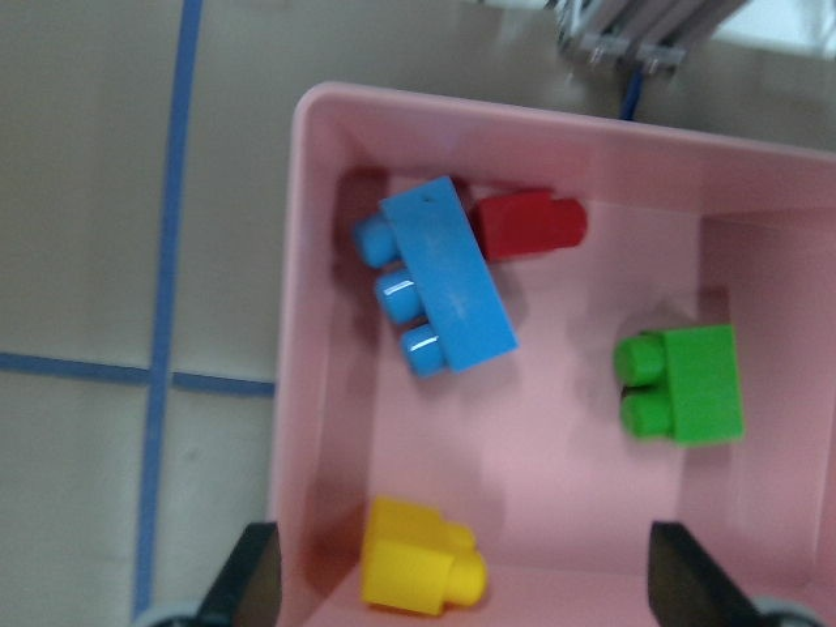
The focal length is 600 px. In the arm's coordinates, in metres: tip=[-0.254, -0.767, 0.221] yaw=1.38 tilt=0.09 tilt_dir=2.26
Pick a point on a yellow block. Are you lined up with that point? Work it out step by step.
Yellow block: pixel (422, 562)
Spot straight below the gripper: (422, 394)
Error right in the picture ≈ -0.004 m
Error up in the picture ≈ -0.072 m
Picture right, in the arm's axes = (cos(yaw), sin(yaw)) = (cos(1.38), sin(1.38)) = (0.190, 0.982)
Picture up, in the arm's axes = (-sin(yaw), cos(yaw)) = (-0.982, 0.190)
Move = error right · picture right + error up · picture up = -0.004 · (0.190, 0.982) + (-0.072) · (-0.982, 0.190) = (0.070, -0.018) m
Target = tip + move = (-0.254, -0.767) + (0.070, -0.018) = (-0.184, -0.785) m
Length of the move = √(0.070² + (-0.018)²) = 0.072 m
Lined up (within 0.02 m)? 0.072 ≥ 0.02, so no
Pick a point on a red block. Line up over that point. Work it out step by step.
Red block: pixel (527, 222)
Spot straight below the gripper: (422, 394)
Error right in the picture ≈ 0.058 m
Error up in the picture ≈ 0.102 m
Picture right, in the arm's axes = (cos(yaw), sin(yaw)) = (cos(1.38), sin(1.38)) = (0.190, 0.982)
Picture up, in the arm's axes = (-sin(yaw), cos(yaw)) = (-0.982, 0.190)
Move = error right · picture right + error up · picture up = 0.058 · (0.190, 0.982) + 0.102 · (-0.982, 0.190) = (-0.089, 0.076) m
Target = tip + move = (-0.254, -0.767) + (-0.089, 0.076) = (-0.343, -0.691) m
Length of the move = √((-0.089)² + 0.076²) = 0.117 m
Lined up before moving (within 0.02 m)? 0.117 ≥ 0.02, so no
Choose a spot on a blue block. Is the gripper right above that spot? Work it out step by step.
Blue block: pixel (442, 284)
Spot straight below the gripper: (422, 394)
Error right in the picture ≈ 0.008 m
Error up in the picture ≈ 0.068 m
Picture right, in the arm's axes = (cos(yaw), sin(yaw)) = (cos(1.38), sin(1.38)) = (0.190, 0.982)
Picture up, in the arm's axes = (-sin(yaw), cos(yaw)) = (-0.982, 0.190)
Move = error right · picture right + error up · picture up = 0.008 · (0.190, 0.982) + 0.068 · (-0.982, 0.190) = (-0.065, 0.021) m
Target = tip + move = (-0.254, -0.767) + (-0.065, 0.021) = (-0.319, -0.746) m
Length of the move = √((-0.065)² + 0.021²) = 0.068 m
Lined up (within 0.02 m)? 0.068 ≥ 0.02, so no
